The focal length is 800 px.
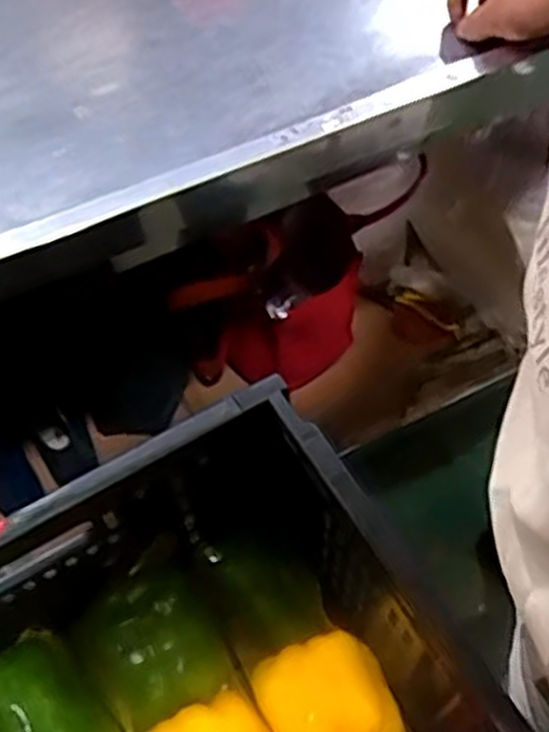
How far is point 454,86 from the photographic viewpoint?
0.615m

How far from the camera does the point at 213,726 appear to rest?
0.529 m

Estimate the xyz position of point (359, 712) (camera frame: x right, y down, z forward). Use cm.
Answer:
(5.9, 23.9, 52.7)

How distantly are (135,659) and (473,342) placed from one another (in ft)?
2.515

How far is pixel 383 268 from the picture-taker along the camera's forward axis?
1223 mm

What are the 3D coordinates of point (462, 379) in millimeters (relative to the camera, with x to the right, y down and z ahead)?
(273, 23, 1144)

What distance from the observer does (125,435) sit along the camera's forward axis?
1132 millimetres

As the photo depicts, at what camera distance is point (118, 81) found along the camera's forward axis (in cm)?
65.6

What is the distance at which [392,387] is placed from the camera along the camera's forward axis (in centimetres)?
113.9

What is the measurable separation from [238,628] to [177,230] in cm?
29.3

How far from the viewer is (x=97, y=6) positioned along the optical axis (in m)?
0.721

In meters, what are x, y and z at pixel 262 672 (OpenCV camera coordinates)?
(-0.007, 0.214, 0.539)

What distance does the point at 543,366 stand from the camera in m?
0.253

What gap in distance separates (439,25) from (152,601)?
51.8 cm

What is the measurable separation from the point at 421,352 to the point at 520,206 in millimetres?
242

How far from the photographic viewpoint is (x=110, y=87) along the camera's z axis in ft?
2.142
